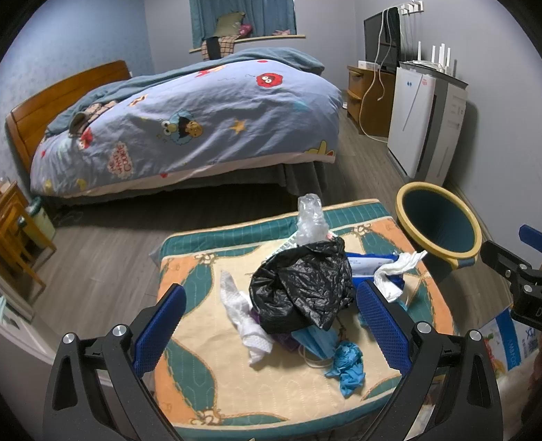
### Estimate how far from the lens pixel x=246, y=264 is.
About 15.4 in from the camera.

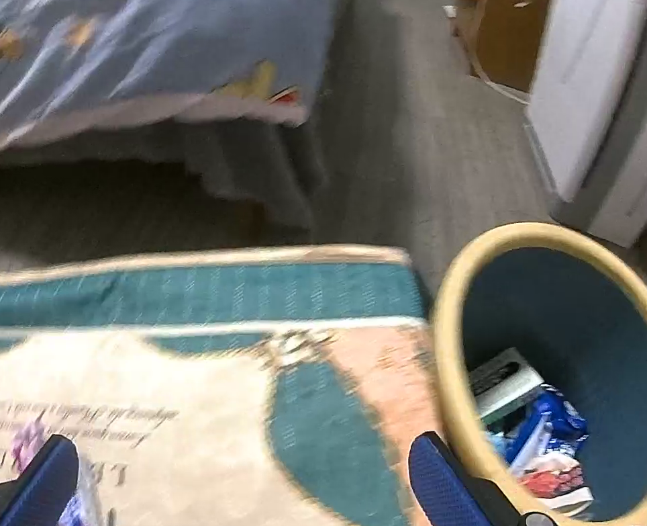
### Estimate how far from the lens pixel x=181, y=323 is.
About 11.1 in from the camera.

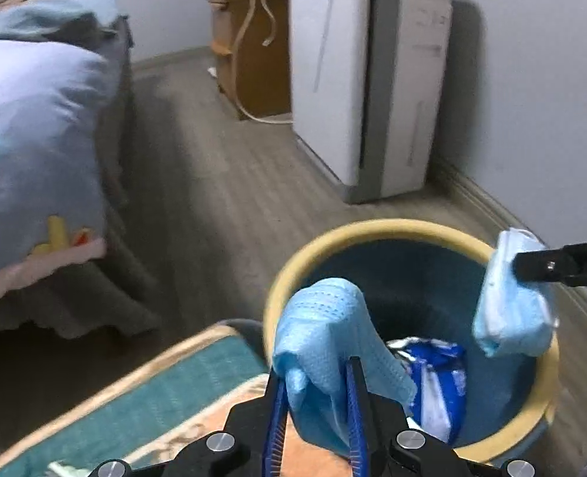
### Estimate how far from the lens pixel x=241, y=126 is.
About 50.1 in from the camera.

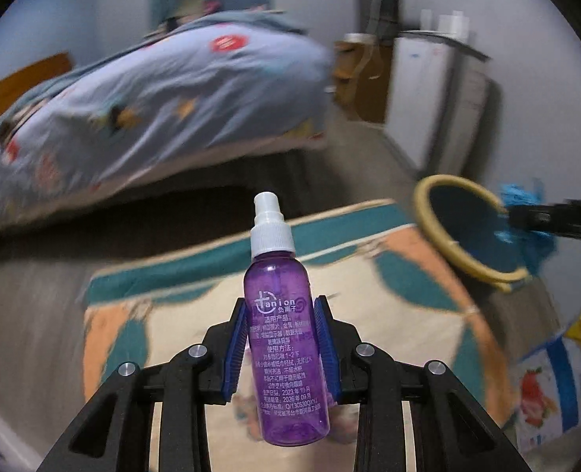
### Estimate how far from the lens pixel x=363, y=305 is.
About 10.5 in from the camera.

